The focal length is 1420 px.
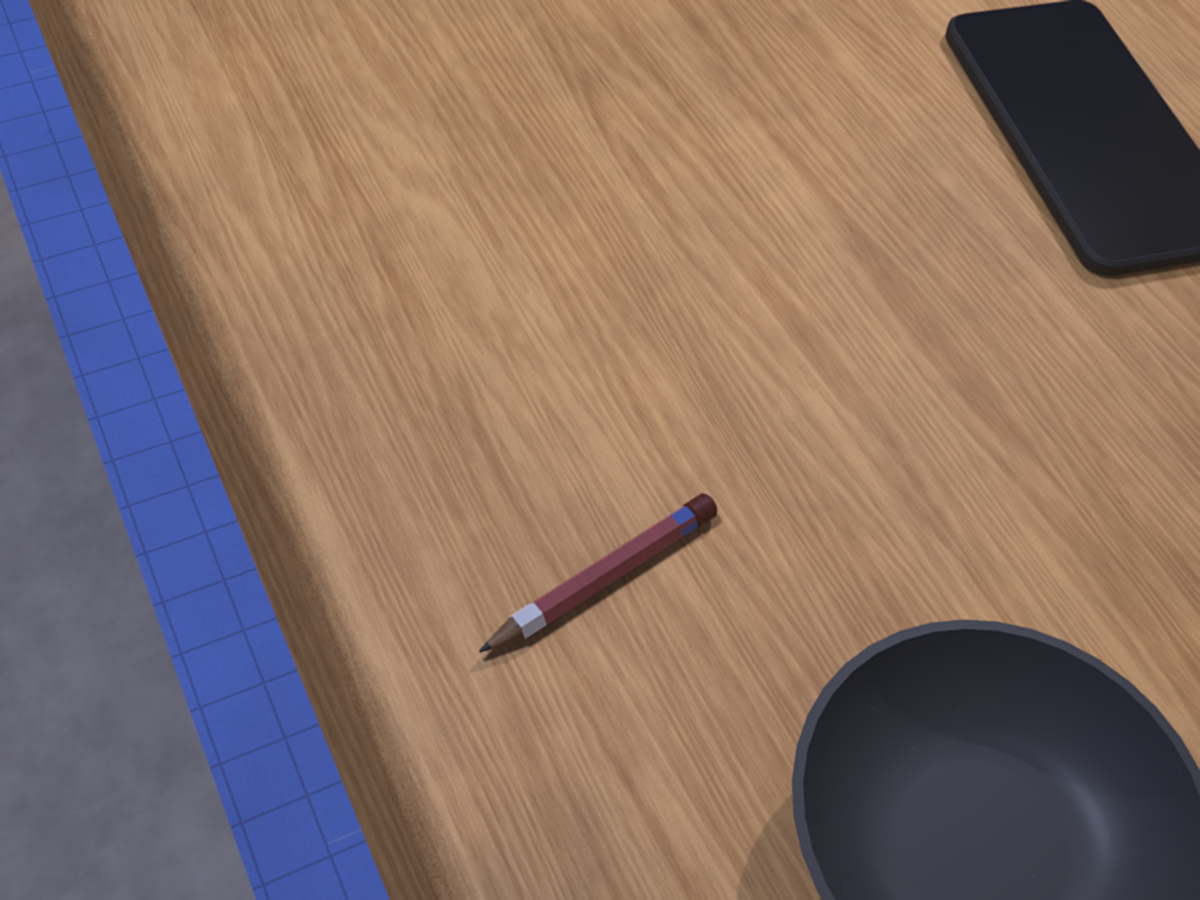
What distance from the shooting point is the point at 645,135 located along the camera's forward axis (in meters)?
0.551

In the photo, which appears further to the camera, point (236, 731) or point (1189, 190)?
point (1189, 190)

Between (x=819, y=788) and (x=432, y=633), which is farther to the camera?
(x=432, y=633)

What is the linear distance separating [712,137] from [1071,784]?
0.279m

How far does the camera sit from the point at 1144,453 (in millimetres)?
477

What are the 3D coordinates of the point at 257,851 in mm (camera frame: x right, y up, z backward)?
(-58, -68, -241)

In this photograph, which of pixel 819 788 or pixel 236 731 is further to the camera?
pixel 819 788

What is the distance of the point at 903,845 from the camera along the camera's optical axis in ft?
1.274

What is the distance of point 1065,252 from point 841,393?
0.379 feet

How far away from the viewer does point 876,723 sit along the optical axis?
40.1cm

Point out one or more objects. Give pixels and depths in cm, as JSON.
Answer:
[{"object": "phone", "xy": [1087, 132], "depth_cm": 55.6}]

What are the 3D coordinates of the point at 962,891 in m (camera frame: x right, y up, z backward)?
(0.098, -0.119, -0.382)

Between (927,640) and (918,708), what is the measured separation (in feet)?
0.068

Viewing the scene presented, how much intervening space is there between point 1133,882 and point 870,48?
0.354m

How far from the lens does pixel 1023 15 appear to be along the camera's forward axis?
1.956 feet

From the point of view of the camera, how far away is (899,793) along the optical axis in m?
0.397

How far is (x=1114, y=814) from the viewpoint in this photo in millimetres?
393

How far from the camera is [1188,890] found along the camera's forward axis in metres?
0.368
